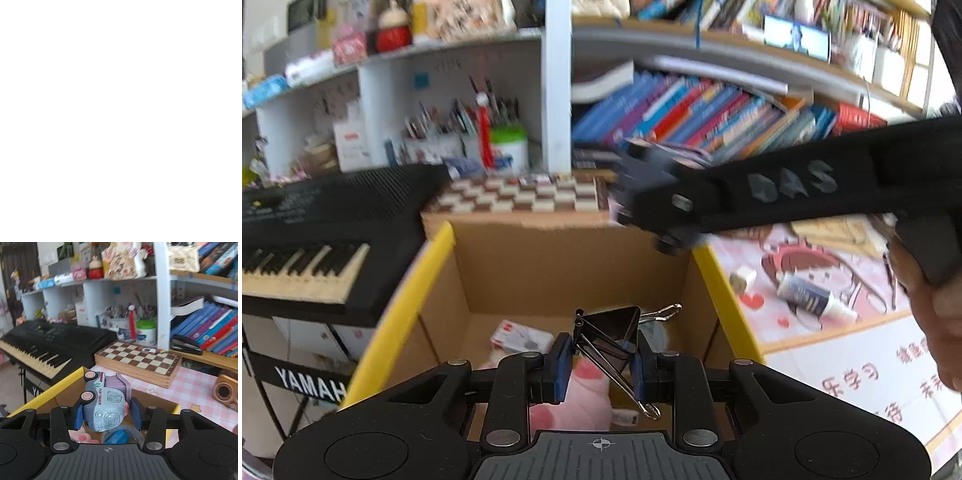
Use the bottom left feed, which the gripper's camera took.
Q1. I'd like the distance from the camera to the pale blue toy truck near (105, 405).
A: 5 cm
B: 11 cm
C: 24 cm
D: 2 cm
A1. B

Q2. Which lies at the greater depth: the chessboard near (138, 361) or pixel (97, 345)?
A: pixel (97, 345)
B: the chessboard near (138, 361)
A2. A

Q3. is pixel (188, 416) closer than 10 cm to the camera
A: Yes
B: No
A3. A

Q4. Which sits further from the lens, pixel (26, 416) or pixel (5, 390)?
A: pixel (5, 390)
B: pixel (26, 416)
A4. A

